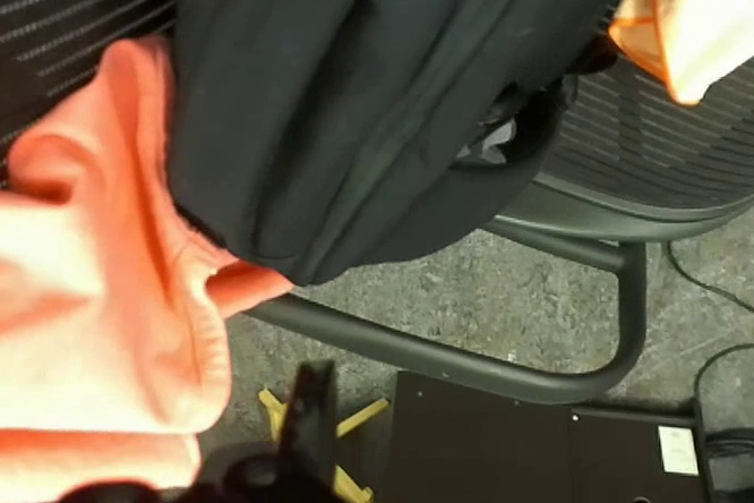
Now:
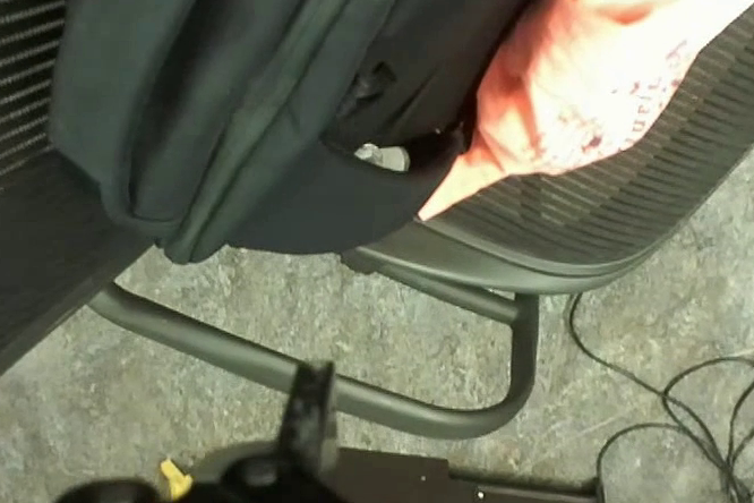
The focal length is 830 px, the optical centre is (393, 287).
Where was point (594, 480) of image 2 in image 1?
[692, 401]
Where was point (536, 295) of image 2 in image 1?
[643, 241]
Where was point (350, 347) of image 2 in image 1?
[439, 278]
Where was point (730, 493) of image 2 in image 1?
out of view
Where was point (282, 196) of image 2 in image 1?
[405, 220]
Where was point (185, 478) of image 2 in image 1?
[282, 406]
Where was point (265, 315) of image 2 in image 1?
hidden
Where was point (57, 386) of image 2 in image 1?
hidden
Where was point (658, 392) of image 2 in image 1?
out of view
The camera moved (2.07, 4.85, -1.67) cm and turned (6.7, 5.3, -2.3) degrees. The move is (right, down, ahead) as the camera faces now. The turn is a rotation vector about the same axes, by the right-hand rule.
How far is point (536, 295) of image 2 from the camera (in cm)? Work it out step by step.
In image 1: (643, 241)
Lens distortion: small
With the camera's turn undone = (643, 241) rotated by (-6.7, -5.3, 2.3) degrees = (561, 346)
Shift in y = 346 - 295 = 51 px
Pixels from centre = 346 - 287 = 59 px
Depth = (focal length * move down - pixels from centre * move ahead) / shift = (830 * 4.85 - 59 * (-1.67)) / 51 = (4025.5 - (-98.53)) / 51 = 4124.03 / 51 = 80.9 cm
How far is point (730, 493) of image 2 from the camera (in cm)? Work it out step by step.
In image 1: out of view, so can't triangulate
Depth by eye ~ 161.5 cm
